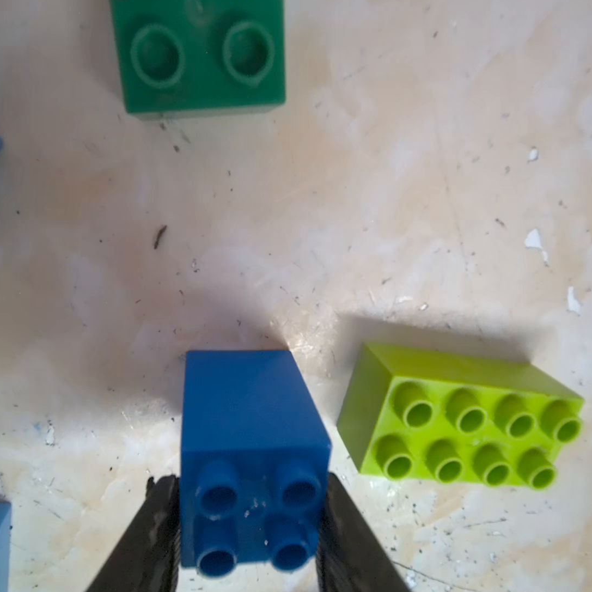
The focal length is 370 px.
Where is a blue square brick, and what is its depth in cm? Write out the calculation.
Location: (255, 440)
Endpoints: (181, 463), (327, 463)
Apparent size = 327 - 181 = 146 px
Actual size ~ 3.0 cm
Depth = focal length * actual size / apparent size = 370 * 3.0 / 146 = 7.6 cm
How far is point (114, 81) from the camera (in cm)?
8.2
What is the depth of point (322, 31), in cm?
8.5
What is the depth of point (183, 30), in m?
0.065
